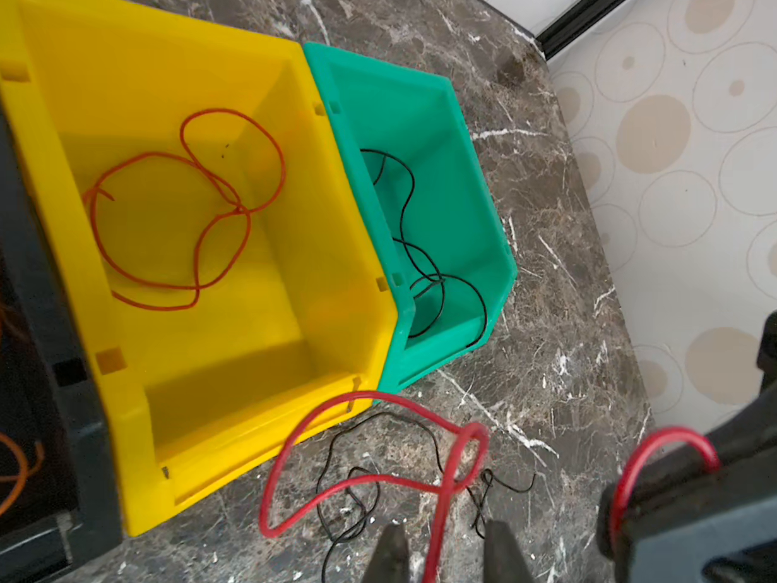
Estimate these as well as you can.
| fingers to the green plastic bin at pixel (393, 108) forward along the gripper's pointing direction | 25.7 centimetres. |
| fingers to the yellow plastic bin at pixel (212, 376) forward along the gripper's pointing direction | 12.0 centimetres. |
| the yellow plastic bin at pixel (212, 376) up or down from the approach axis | Down. |
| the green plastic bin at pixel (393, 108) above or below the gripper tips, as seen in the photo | Above. |
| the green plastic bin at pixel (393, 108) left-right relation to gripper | Left. |
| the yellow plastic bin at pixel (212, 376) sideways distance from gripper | Left 11.7 centimetres. |
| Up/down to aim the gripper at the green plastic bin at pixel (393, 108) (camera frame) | Up. |
